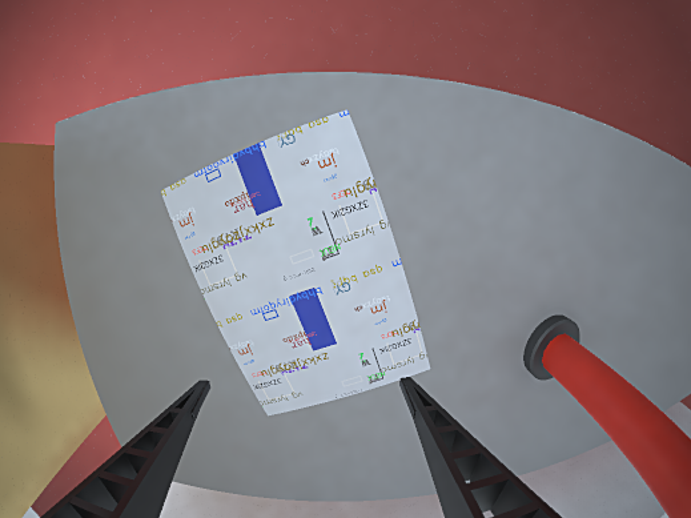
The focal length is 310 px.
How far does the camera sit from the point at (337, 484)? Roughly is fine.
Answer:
381 mm.
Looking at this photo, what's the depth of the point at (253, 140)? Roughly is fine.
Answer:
273 mm.
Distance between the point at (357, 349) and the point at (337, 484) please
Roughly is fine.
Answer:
251 mm.
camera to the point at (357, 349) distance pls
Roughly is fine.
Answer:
326 mm.
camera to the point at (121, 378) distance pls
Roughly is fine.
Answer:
327 mm.
